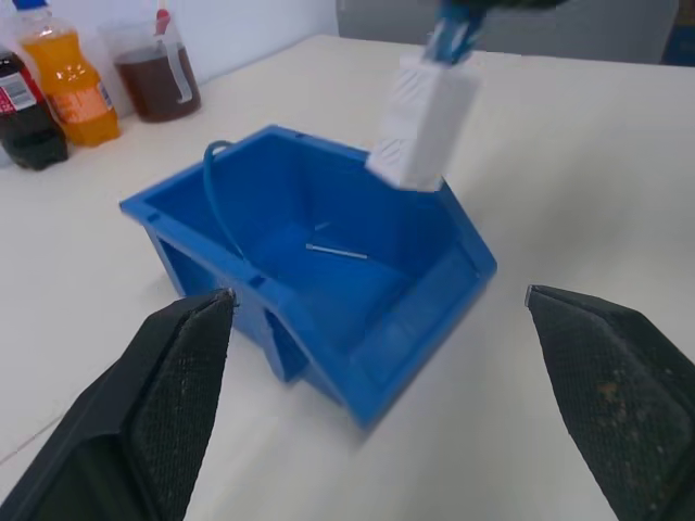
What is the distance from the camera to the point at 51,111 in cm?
51.8

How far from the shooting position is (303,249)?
31.6 centimetres

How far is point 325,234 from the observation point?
320 mm

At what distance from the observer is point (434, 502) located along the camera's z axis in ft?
0.593

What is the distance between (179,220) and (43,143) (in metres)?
0.358

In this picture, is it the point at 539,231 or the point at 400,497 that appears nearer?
the point at 400,497

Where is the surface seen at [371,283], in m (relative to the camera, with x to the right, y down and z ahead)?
(0.016, 0.014, 0.283)

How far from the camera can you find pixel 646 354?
6.6cm

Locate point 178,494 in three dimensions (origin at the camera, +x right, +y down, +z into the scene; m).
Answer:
(-0.028, 0.038, 0.070)

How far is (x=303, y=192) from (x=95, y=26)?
44.2 cm

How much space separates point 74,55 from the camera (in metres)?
0.490

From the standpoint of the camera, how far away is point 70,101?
1.644 feet

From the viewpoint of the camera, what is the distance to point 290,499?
189 mm

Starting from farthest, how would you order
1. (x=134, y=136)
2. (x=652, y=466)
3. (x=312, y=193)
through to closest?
(x=134, y=136) > (x=312, y=193) > (x=652, y=466)

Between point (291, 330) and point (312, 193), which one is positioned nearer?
point (291, 330)

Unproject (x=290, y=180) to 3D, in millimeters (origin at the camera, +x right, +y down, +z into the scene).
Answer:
(-41, -59, 310)

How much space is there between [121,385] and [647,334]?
84 mm

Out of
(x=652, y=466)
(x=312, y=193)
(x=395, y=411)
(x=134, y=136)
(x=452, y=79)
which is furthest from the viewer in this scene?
(x=134, y=136)

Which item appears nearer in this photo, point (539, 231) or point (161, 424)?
point (161, 424)

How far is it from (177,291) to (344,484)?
16.7cm

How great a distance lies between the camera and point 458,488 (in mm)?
184

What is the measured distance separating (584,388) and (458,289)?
0.151 metres

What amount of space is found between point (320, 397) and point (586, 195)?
263 millimetres
